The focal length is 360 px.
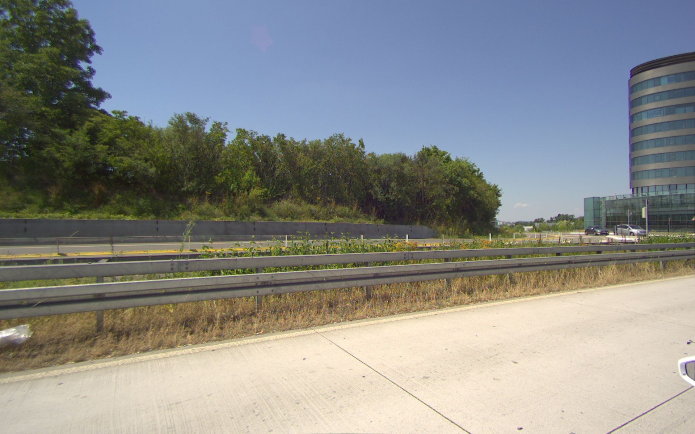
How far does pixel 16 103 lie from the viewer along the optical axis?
754 inches

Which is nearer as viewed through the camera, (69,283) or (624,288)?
(69,283)

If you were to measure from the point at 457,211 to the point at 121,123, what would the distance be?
32476mm

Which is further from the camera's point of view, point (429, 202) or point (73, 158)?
point (429, 202)

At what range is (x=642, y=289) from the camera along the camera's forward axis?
7.97m

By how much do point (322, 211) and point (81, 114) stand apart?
14876mm

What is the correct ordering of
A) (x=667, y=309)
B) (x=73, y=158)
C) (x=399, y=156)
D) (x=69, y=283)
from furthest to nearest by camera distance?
(x=399, y=156) > (x=73, y=158) > (x=667, y=309) > (x=69, y=283)

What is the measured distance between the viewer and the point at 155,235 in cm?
1797

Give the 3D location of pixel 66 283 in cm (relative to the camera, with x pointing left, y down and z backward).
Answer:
(403, 87, -506)

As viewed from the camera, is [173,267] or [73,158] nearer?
[173,267]

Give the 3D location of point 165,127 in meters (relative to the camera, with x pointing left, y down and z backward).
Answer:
(11.68, -5.61, -22.51)

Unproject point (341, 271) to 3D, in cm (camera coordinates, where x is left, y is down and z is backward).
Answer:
(14, 82, -585)

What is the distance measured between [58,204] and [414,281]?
58.7 feet

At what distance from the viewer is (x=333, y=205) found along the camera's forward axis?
2604cm

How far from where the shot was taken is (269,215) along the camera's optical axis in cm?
2212

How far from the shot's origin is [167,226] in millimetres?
18375

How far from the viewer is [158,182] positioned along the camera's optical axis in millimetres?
20789

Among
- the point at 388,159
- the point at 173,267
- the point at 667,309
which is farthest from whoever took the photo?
the point at 388,159

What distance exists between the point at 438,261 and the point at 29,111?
22.2 meters

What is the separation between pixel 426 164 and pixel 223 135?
60.0 feet

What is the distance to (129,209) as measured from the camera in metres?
18.1

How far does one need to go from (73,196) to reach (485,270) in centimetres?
1954

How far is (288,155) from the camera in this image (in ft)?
84.3
